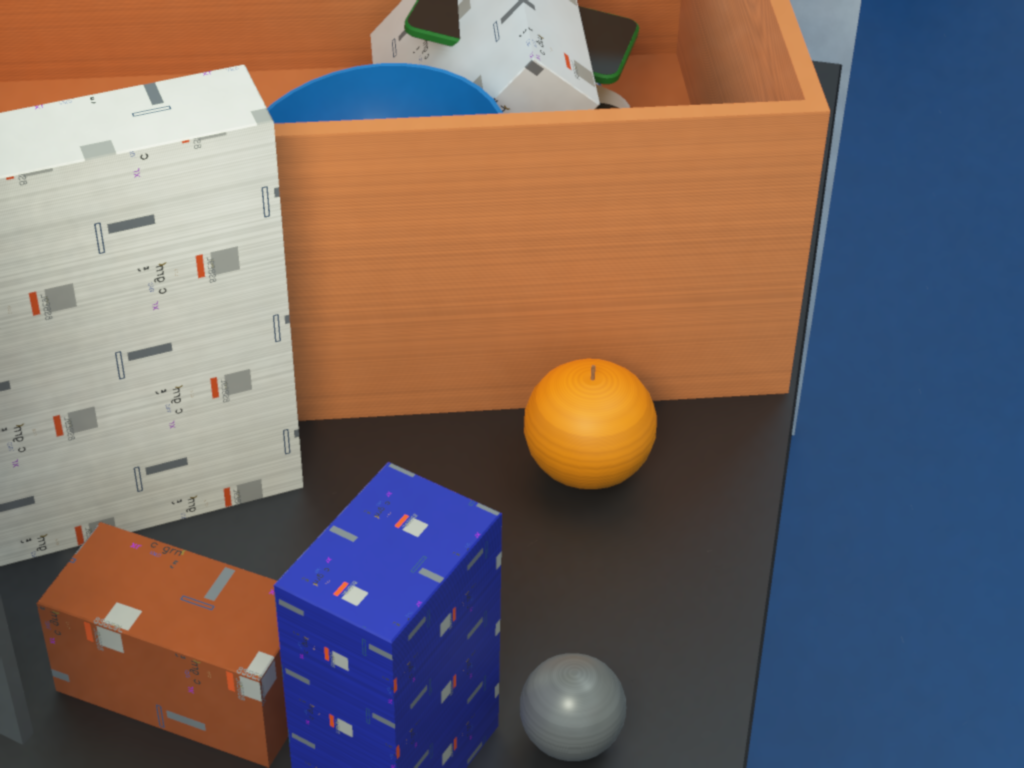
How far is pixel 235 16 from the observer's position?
4.953 feet

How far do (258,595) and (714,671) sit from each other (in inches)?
10.23

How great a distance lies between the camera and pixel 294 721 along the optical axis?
1.008 metres

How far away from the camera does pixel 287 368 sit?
1153 millimetres

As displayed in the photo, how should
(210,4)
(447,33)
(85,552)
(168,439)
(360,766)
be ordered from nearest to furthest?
(360,766)
(85,552)
(168,439)
(447,33)
(210,4)

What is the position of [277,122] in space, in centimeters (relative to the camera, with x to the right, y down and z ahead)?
(-15.4, -17.2, 131.5)

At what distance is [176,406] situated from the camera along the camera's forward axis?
44.92 inches

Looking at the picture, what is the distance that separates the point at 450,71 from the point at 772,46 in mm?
251

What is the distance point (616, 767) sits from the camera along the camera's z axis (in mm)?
1074

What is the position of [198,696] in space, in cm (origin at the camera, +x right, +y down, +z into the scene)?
(-16.4, 16.4, 105.2)

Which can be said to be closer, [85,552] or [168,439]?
[85,552]

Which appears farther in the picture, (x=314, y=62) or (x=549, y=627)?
(x=314, y=62)

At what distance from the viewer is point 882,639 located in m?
1.988

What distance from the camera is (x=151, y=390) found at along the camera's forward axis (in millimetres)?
1126

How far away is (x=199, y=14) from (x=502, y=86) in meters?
0.315

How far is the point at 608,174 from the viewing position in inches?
45.55

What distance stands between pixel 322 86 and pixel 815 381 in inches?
41.98
